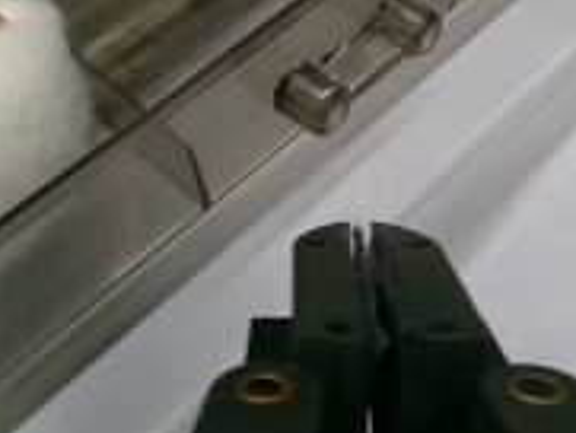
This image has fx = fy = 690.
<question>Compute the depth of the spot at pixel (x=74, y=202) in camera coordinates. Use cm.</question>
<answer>10.6 centimeters.</answer>
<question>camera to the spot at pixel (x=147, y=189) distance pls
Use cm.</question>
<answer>Roughly 11.7 centimeters from the viewpoint.</answer>
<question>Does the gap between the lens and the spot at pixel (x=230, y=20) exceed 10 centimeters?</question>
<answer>yes</answer>
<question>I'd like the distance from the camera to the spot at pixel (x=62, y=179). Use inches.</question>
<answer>Around 4.0 inches.</answer>
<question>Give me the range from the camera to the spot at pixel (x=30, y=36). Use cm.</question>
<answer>Approximately 12.3 centimeters.</answer>
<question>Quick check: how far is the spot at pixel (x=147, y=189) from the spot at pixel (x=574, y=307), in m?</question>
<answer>They're about 0.091 meters apart.</answer>
